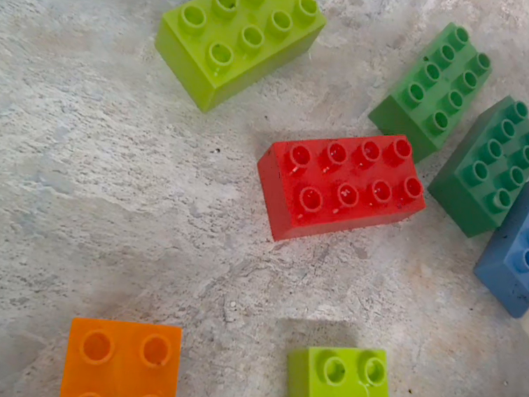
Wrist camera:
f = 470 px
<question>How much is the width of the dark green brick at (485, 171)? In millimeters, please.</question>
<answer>approximately 32 millimeters</answer>
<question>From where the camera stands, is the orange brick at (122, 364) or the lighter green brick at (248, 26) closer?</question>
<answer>the orange brick</answer>
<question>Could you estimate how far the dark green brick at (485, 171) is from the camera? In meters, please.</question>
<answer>approximately 0.206 meters</answer>
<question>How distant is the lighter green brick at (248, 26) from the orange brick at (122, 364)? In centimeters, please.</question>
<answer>approximately 11.8 centimeters</answer>
